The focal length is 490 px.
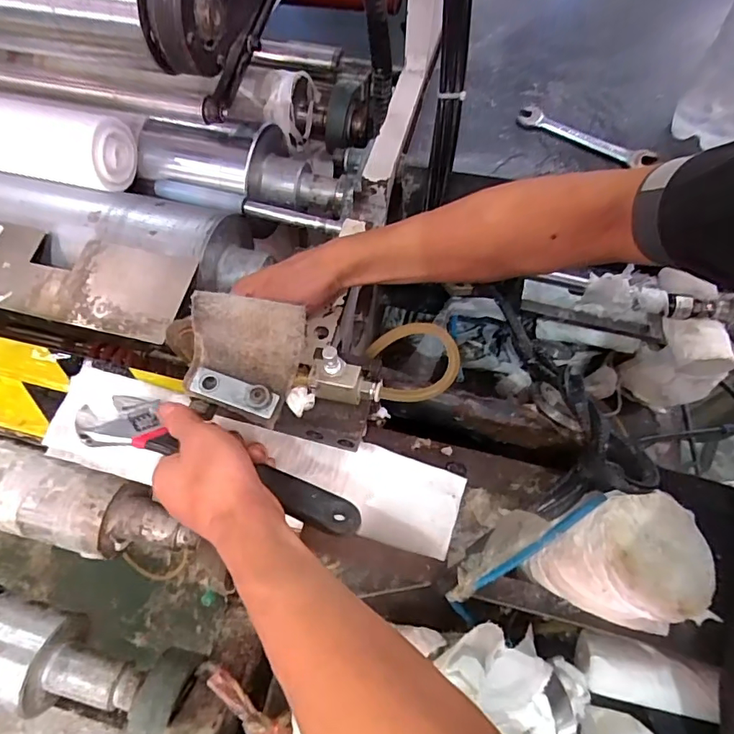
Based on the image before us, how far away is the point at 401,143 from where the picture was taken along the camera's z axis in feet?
1.830

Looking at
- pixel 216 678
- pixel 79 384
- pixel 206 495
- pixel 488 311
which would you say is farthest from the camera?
pixel 488 311

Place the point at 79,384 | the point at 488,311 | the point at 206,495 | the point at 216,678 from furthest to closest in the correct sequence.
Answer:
the point at 488,311 > the point at 79,384 > the point at 216,678 > the point at 206,495

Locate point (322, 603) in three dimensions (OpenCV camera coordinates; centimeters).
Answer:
(-2.4, 12.6, 26.1)

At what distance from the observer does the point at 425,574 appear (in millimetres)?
365

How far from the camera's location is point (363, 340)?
0.605 meters

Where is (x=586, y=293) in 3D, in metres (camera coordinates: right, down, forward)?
(0.232, -0.078, 0.518)

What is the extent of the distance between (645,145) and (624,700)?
534 mm

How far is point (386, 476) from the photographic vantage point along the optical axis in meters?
0.400

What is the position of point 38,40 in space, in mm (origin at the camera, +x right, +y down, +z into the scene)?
(-244, -243, 365)

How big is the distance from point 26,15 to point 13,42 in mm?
36

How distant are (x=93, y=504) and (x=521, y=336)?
42.9 cm

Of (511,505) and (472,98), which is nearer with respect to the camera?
(511,505)

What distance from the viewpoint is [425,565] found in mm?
366

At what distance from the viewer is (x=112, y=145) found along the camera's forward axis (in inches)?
20.97

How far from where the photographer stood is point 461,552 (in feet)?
1.184

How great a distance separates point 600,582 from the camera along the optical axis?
12.29 inches

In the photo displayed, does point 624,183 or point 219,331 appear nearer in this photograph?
point 219,331

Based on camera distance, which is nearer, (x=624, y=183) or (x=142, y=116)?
(x=624, y=183)

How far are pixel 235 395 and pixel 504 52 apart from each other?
565 mm

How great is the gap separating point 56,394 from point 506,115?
0.552 meters

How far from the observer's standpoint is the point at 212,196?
559mm

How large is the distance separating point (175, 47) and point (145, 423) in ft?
0.901
